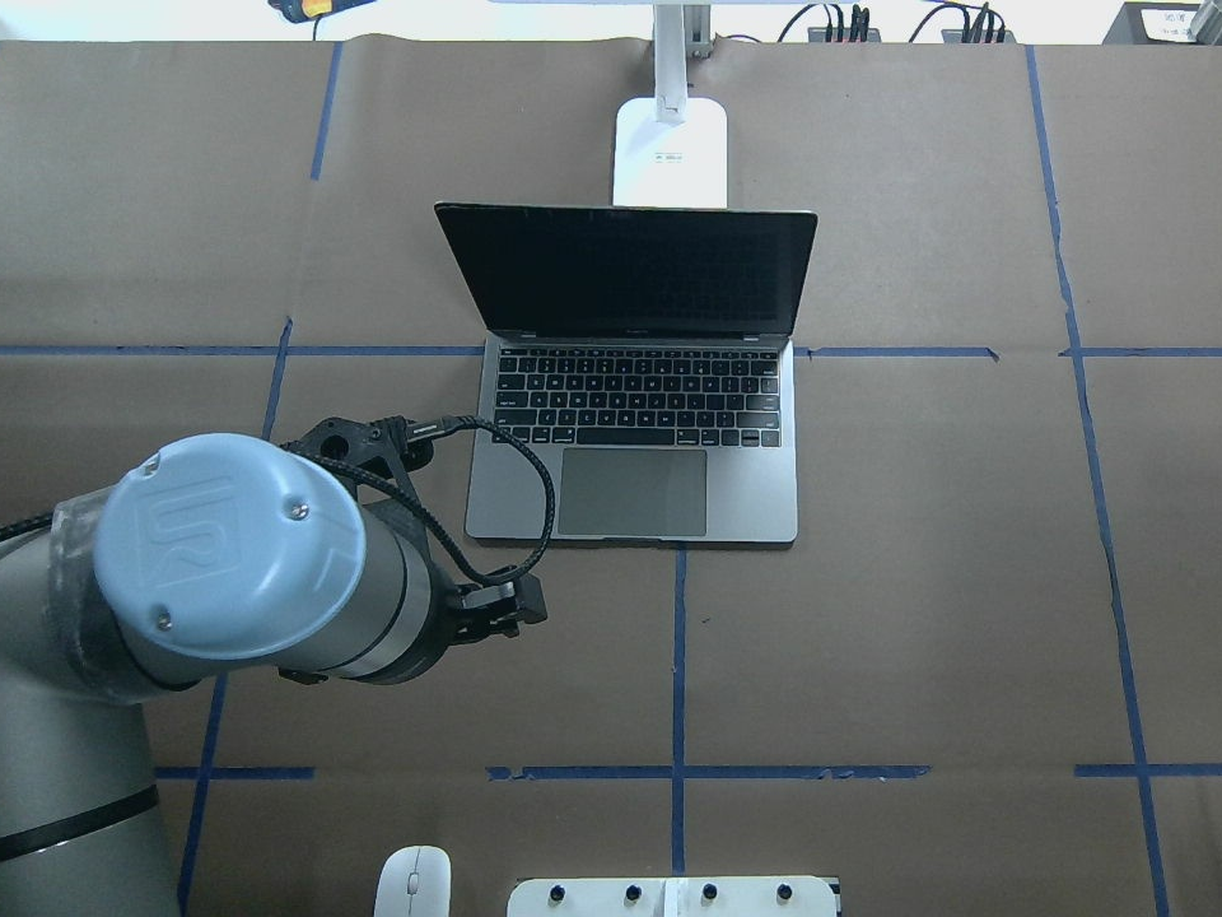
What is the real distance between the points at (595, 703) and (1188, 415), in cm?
63.4
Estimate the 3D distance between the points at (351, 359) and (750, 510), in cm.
42.7
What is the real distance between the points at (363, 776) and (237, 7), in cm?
104.1
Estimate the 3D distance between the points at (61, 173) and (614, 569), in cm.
76.0
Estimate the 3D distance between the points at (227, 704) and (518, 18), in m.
0.92
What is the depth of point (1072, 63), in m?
1.03
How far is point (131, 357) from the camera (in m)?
0.89
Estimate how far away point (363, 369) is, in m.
0.89
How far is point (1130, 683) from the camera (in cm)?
78.8
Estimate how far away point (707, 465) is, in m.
0.85
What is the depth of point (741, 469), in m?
0.84
